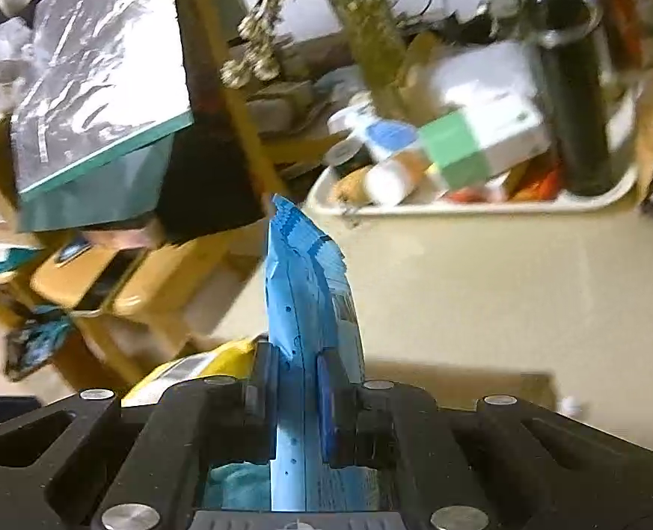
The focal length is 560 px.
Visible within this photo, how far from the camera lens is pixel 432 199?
2.220ft

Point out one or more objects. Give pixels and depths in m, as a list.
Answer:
- yellow pack (215, 359): 0.335 m
- blue wipes pack (306, 288): 0.134 m

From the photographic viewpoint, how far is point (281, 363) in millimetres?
120

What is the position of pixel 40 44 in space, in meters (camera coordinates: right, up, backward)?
(-0.626, 0.477, -1.048)

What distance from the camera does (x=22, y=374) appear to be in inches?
43.21

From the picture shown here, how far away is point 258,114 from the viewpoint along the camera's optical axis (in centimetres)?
117.6

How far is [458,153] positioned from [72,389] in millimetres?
966

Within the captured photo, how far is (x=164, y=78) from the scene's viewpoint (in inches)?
32.68

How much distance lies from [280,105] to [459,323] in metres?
0.785

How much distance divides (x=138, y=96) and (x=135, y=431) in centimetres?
87.3

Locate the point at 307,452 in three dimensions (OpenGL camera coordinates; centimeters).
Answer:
(-0.4, -3.9, -11.2)

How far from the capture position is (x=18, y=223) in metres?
1.036

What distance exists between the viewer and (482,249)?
0.594 meters

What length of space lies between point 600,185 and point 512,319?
19.1cm

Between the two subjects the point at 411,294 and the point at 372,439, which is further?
the point at 411,294

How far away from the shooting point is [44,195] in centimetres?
99.0

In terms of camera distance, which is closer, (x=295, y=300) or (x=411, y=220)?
(x=295, y=300)
